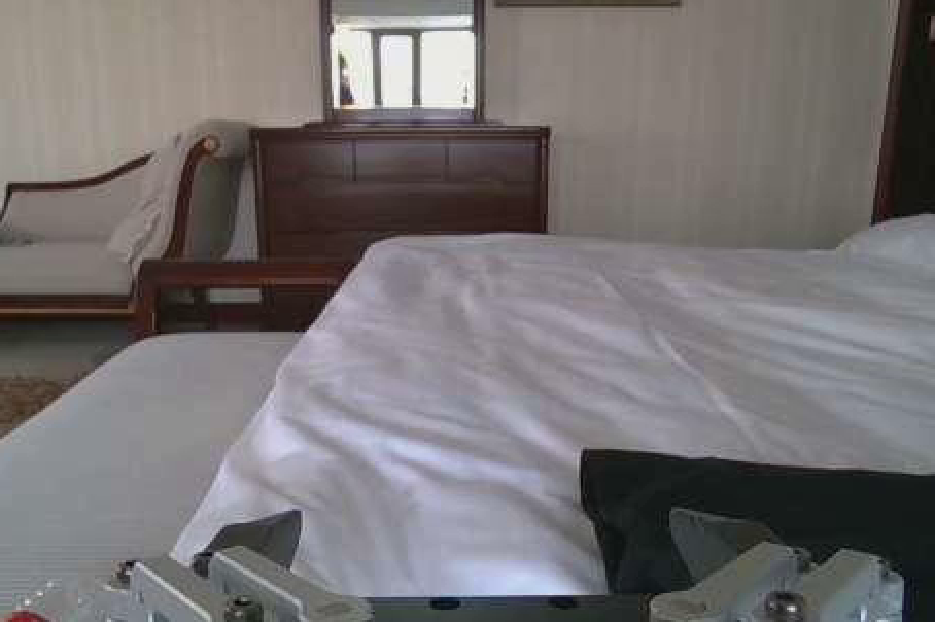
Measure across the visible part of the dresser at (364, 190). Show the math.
Actual size: about 114.1 cm
Endpoints: (256, 190), (546, 190)
Apparent size = 546 - 256 = 290 px
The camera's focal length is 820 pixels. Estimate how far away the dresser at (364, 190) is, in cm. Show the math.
Distance = focal length * actual size / apparent size = 820 * 114.1 / 290 = 322.6 cm
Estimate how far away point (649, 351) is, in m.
0.882
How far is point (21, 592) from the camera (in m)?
0.750
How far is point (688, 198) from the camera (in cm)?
368.8
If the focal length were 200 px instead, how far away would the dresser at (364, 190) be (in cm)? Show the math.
Distance = focal length * actual size / apparent size = 200 * 114.1 / 290 = 78.7 cm
